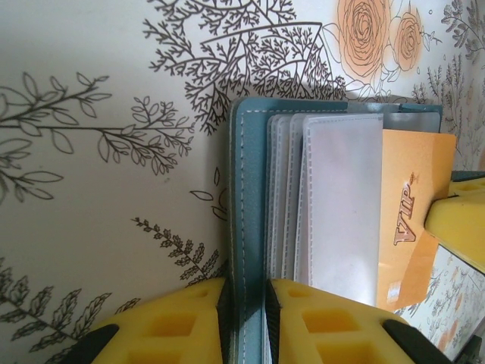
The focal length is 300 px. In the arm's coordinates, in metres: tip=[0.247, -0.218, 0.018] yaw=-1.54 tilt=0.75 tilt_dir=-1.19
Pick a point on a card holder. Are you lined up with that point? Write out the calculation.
Card holder: pixel (247, 189)
Going straight down, the gripper lands at: (250, 290)
Gap right in the picture ≈ -0.002 m
Gap up in the picture ≈ 0.033 m
Picture right, in the arm's axes = (cos(yaw), sin(yaw)) = (cos(-1.54), sin(-1.54)) = (0.031, -1.000)
Picture up, in the arm's axes = (-sin(yaw), cos(yaw)) = (1.000, 0.031)
Move = gap right × picture right + gap up × picture up = -0.002 × (0.031, -1.000) + 0.033 × (1.000, 0.031) = (0.033, 0.003) m
Target = tip + move = (0.247, -0.218) + (0.033, 0.003) = (0.280, -0.215) m
Distance to move = √(0.033² + 0.003²) = 0.033 m
Lined up (within 0.02 m)? 0.033 ≥ 0.02, so no
